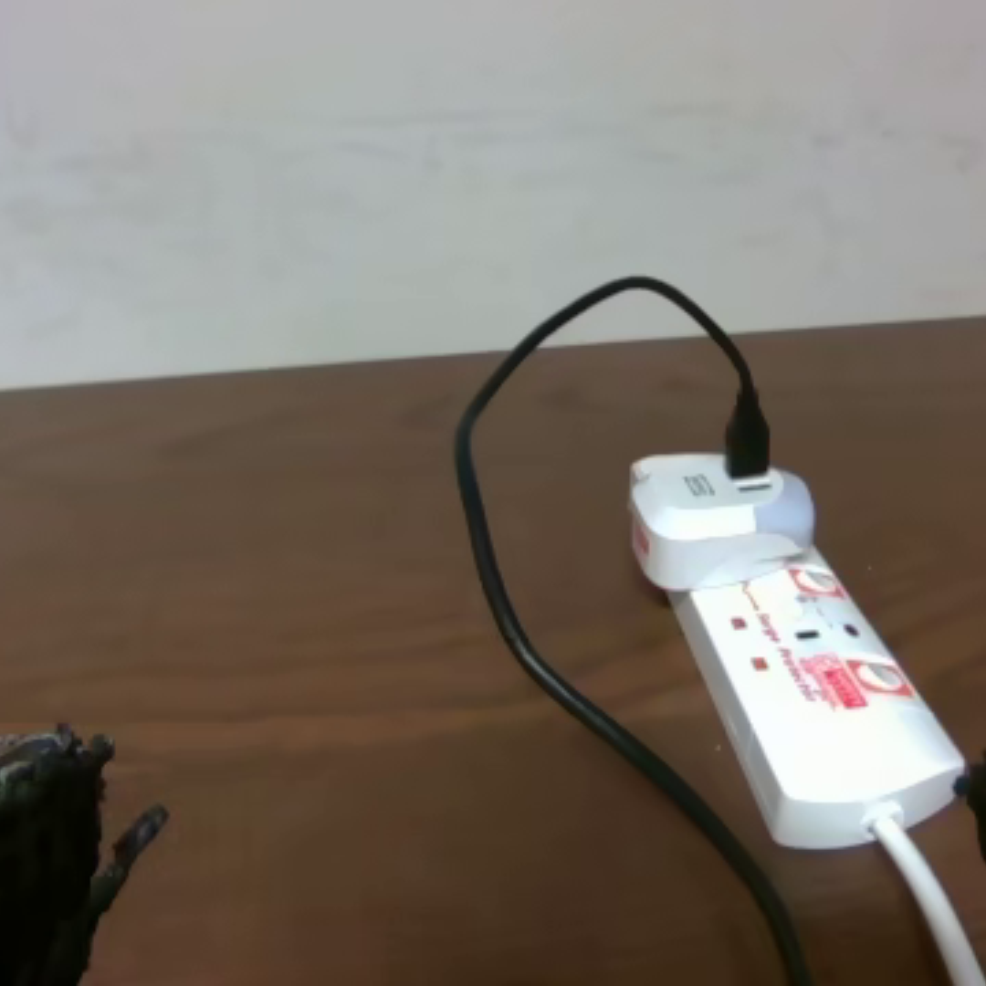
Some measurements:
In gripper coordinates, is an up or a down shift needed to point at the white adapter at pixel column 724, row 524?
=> Go down.
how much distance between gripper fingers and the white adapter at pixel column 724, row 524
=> I'd put it at 26.2 cm.
